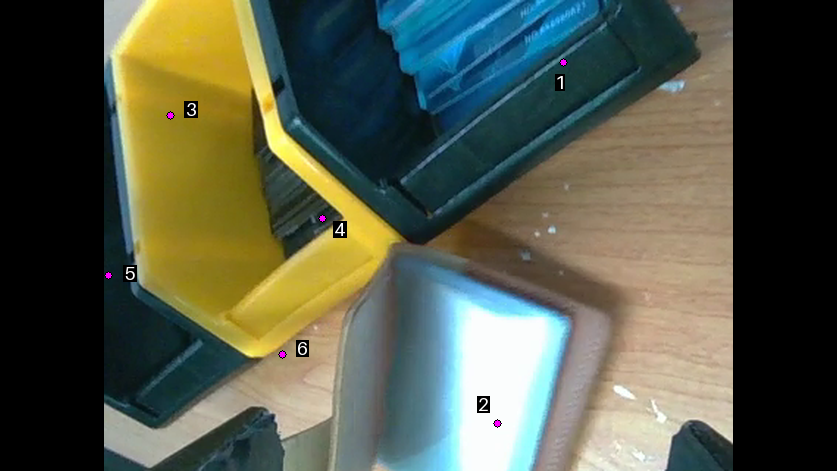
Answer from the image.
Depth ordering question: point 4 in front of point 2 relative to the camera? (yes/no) no
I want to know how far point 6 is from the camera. approximately 33.2 centimeters
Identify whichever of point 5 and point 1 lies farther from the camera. point 5
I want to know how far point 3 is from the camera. approximately 32.2 centimeters
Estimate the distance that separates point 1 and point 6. approximately 23.4 centimeters
